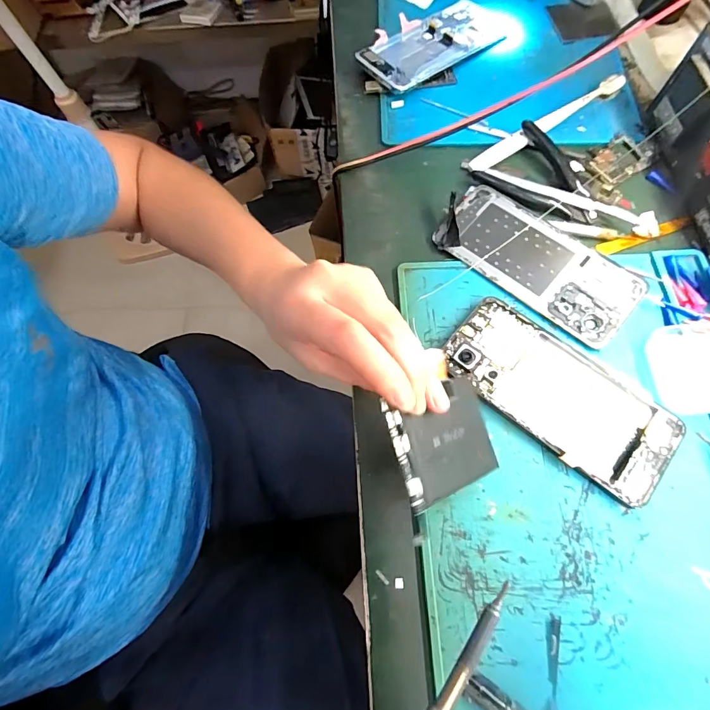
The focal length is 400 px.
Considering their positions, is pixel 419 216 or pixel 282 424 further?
pixel 282 424

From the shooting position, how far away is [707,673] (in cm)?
22.3

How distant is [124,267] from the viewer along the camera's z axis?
1.244m

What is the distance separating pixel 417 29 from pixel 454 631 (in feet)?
1.830

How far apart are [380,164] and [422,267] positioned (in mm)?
117

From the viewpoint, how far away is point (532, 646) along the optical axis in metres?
0.230

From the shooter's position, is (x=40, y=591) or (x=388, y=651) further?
(x=40, y=591)

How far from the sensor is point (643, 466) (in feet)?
0.846

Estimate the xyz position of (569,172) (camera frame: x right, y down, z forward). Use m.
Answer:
(0.197, -0.168, 0.367)

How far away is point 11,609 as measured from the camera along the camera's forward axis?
0.260m

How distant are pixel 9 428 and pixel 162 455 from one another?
0.429 feet

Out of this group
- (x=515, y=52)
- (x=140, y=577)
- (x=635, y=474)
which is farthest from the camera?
(x=515, y=52)

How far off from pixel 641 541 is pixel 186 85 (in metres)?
1.856

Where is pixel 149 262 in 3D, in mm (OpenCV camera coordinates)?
(-639, -286, 1235)

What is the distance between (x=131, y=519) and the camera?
0.330 metres

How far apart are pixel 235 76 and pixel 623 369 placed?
1.679 meters

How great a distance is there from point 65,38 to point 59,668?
1187 millimetres

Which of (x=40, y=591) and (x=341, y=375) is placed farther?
(x=40, y=591)

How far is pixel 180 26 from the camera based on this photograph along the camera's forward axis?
33.92 inches

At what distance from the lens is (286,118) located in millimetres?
1309

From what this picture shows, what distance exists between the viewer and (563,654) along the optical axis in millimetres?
229

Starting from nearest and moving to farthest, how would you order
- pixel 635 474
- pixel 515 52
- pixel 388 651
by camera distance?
1. pixel 388 651
2. pixel 635 474
3. pixel 515 52

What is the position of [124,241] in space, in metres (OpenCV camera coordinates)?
(-0.712, -0.352, 1.234)
